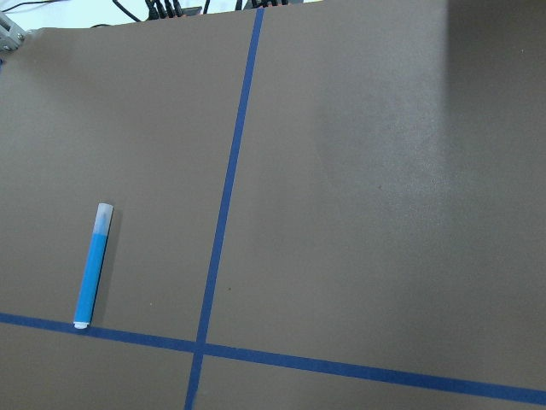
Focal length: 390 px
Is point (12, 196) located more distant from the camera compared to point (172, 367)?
yes
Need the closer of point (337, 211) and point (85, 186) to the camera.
point (337, 211)
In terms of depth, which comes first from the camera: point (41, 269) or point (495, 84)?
point (495, 84)
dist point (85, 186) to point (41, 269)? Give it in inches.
4.2 inches
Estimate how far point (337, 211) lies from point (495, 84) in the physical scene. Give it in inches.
7.7 inches
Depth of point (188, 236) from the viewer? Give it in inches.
16.3 inches
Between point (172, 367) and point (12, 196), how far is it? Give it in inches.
12.3 inches
